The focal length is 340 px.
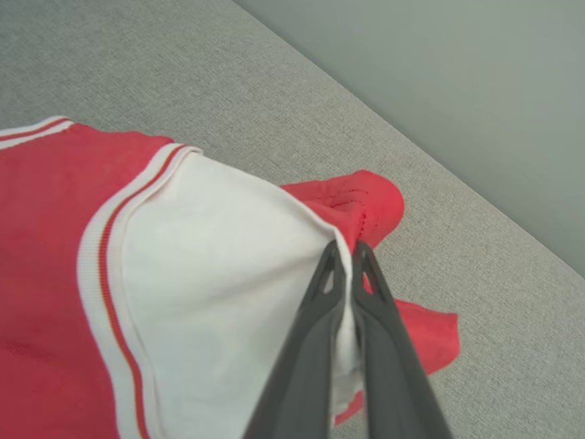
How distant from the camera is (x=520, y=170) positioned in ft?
1.241

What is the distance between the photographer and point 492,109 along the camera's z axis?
35.7cm

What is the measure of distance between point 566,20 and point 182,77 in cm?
32.5

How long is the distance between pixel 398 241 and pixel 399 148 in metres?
0.092

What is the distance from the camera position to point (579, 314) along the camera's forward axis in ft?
0.805

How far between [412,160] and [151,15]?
236mm

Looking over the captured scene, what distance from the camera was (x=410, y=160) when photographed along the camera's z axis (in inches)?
10.70

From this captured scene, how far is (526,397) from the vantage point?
209 mm

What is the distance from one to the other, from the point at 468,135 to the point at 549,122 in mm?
91

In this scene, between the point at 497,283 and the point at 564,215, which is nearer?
the point at 497,283

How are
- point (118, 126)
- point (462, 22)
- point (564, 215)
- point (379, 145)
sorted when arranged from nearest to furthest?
point (118, 126), point (379, 145), point (462, 22), point (564, 215)

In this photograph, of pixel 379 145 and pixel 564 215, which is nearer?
pixel 379 145

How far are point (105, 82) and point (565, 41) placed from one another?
0.378 meters

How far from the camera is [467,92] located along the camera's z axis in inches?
14.29

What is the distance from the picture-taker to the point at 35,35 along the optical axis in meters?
0.241

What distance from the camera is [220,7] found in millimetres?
302

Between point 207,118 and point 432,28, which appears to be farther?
point 432,28

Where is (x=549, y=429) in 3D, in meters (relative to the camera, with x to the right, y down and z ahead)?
(0.175, 0.145, 0.204)

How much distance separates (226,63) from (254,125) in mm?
61

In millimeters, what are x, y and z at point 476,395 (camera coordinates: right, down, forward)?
(119, 115, 203)

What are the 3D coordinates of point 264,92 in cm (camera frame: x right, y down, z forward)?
(-2.1, -9.7, 26.1)

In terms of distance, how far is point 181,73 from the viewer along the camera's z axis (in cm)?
25.1

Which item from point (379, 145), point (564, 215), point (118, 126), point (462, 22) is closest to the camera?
point (118, 126)
